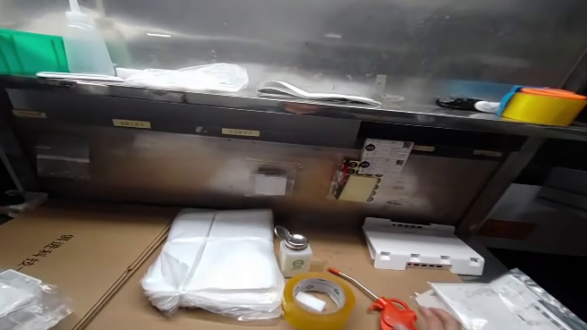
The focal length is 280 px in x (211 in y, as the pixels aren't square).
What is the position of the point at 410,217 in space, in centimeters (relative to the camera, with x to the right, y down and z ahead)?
(29.4, 17.7, 69.2)

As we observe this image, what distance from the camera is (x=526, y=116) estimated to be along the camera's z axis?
0.451m

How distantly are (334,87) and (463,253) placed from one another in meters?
0.530

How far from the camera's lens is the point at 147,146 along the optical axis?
37.07 inches

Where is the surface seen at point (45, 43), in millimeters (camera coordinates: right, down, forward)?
(-389, -249, 466)

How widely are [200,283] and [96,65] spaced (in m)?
0.516

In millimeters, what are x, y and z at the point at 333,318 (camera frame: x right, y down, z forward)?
(62, 315, 400)

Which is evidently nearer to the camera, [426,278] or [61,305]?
[61,305]

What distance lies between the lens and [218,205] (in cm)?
72.3

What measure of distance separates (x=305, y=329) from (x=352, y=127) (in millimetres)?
548

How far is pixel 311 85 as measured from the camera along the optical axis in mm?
551

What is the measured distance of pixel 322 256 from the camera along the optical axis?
22.54 inches

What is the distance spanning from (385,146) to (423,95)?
14.0 cm

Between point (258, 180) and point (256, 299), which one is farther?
point (258, 180)

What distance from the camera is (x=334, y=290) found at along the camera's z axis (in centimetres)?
44.6

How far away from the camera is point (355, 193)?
2.158 feet

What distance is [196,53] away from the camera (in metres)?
0.526

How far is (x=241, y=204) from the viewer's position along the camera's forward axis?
2.368ft

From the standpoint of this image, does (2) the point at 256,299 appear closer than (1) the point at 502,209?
Yes

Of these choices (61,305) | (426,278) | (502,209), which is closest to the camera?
(61,305)

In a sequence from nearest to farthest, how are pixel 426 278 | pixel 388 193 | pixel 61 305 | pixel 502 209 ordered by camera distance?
pixel 61 305, pixel 426 278, pixel 388 193, pixel 502 209

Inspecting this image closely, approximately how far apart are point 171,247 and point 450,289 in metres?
0.507

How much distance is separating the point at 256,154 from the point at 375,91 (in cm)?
49.6
